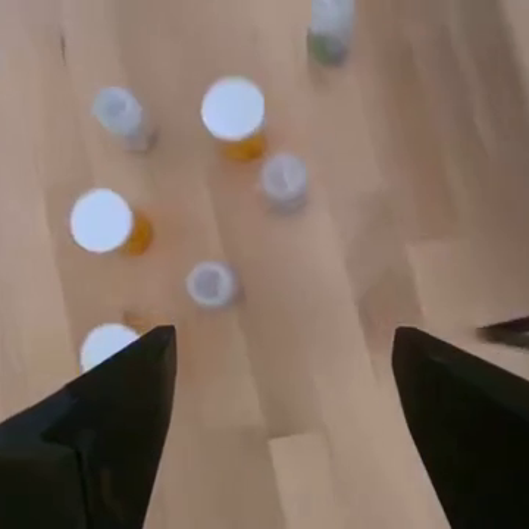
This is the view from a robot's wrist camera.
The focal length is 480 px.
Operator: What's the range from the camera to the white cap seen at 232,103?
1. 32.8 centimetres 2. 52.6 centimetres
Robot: 1
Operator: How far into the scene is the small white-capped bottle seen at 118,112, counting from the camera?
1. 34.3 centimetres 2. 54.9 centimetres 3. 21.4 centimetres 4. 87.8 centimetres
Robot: 1
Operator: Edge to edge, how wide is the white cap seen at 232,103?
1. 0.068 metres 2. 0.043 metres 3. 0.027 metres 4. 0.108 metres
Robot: 2
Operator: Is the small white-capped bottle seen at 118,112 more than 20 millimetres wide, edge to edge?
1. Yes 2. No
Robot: 1
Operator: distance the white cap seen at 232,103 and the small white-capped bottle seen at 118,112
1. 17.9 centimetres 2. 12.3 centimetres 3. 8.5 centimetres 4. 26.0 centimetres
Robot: 3
